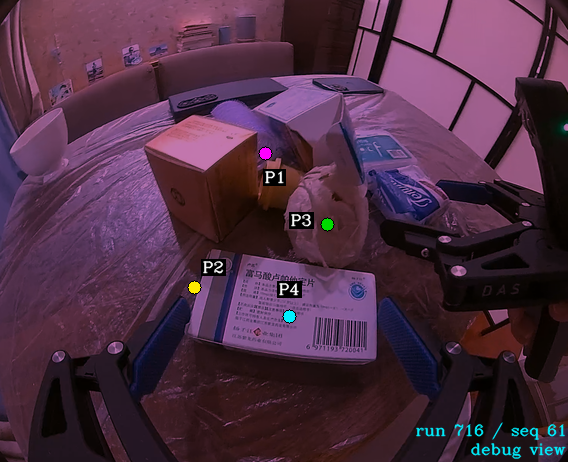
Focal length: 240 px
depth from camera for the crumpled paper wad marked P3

11.9 cm.

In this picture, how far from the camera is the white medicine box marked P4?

10.9 cm.

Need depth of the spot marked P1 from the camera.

16.2 cm.

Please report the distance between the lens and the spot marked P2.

12.9 cm.

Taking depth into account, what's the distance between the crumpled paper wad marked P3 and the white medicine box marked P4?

5.0 cm.

